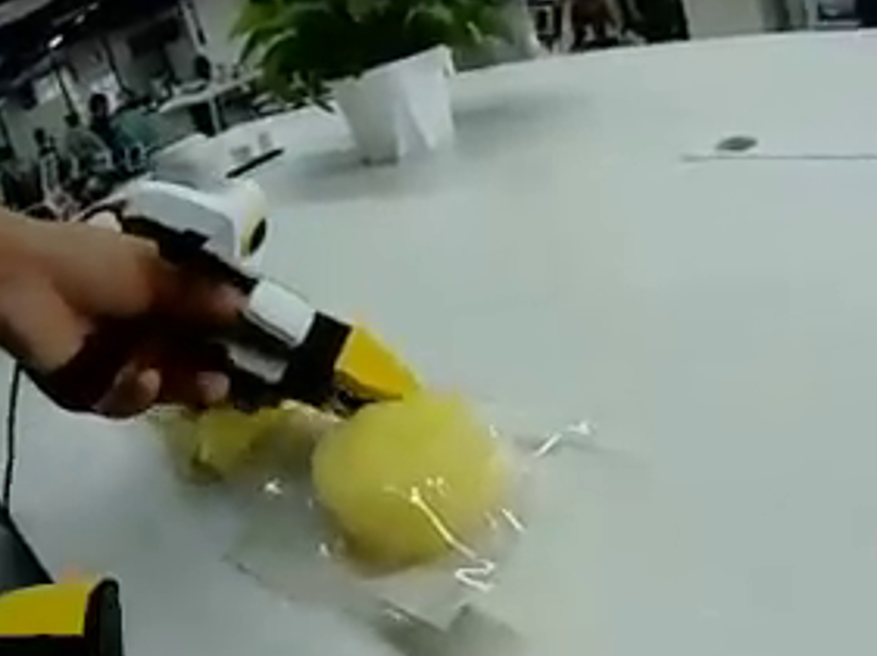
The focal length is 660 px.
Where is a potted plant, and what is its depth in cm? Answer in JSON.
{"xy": [354, 14], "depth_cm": 66.7}
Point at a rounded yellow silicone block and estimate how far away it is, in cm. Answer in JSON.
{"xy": [407, 473], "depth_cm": 25.0}
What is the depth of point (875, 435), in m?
0.246
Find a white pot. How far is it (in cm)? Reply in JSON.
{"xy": [394, 104], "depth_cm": 79.7}
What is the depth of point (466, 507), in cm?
24.9
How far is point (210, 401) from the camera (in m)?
0.311
